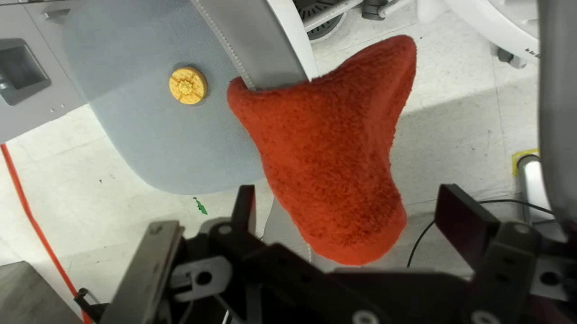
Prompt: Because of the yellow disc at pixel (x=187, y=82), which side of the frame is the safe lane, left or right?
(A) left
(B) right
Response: B

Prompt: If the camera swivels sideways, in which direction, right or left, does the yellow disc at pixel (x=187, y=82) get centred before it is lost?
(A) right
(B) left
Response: B

